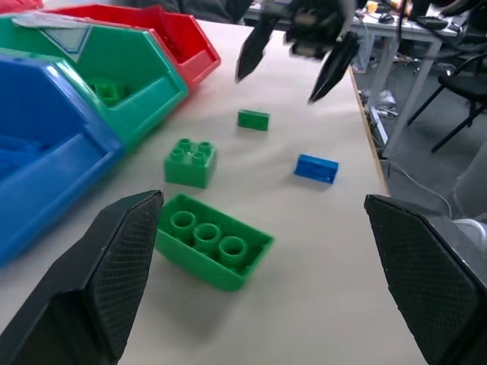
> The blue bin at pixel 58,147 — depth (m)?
0.162 metres
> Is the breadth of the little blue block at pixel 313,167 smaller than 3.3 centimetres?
yes
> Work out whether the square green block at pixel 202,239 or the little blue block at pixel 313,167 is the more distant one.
the little blue block
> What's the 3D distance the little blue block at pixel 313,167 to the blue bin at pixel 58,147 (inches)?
6.8 inches
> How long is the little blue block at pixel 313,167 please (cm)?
3.1 centimetres
